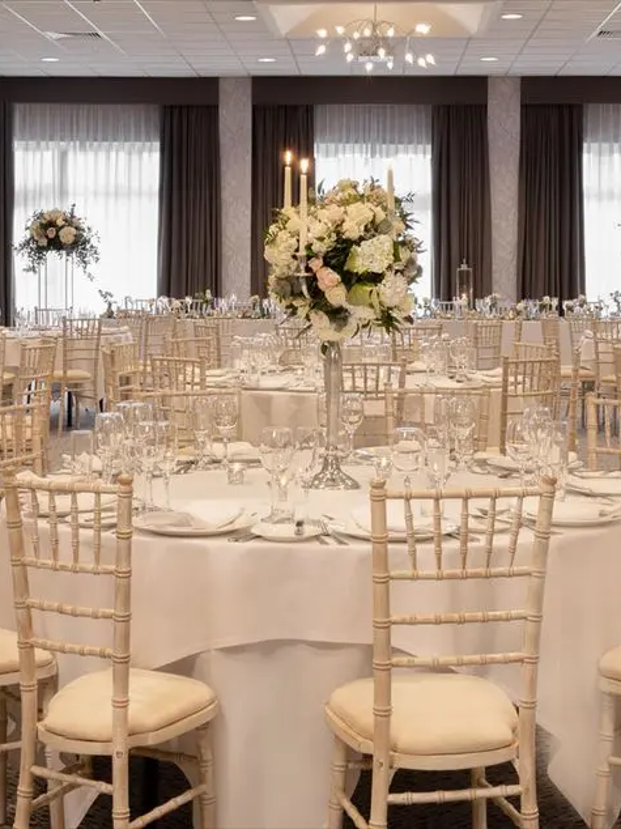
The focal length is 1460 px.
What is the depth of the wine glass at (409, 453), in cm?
442.6
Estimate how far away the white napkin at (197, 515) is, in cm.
392.6
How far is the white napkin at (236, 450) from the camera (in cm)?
528.5
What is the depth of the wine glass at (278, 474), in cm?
402.0
